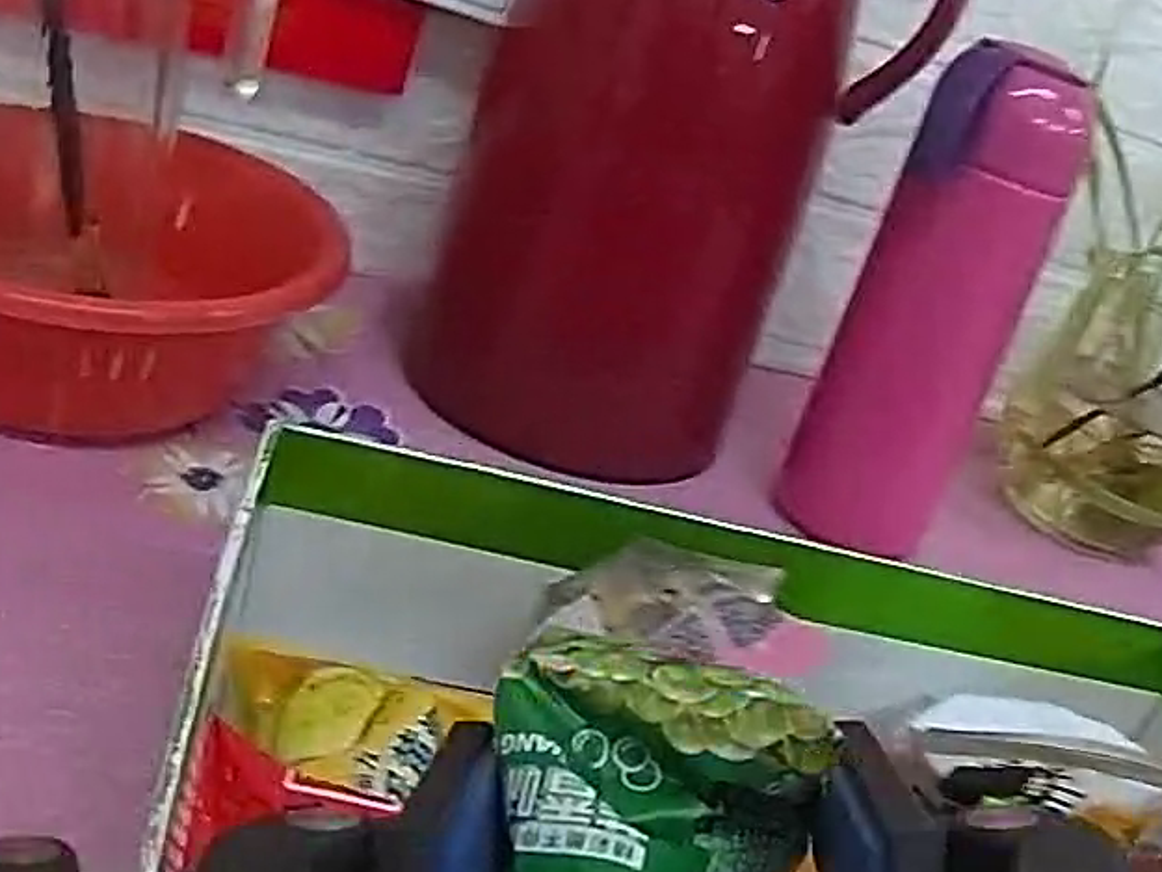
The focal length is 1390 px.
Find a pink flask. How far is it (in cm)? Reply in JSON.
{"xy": [1003, 145], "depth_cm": 46.6}
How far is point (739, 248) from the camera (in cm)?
51.3
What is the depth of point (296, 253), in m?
0.479
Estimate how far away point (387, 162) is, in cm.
57.8
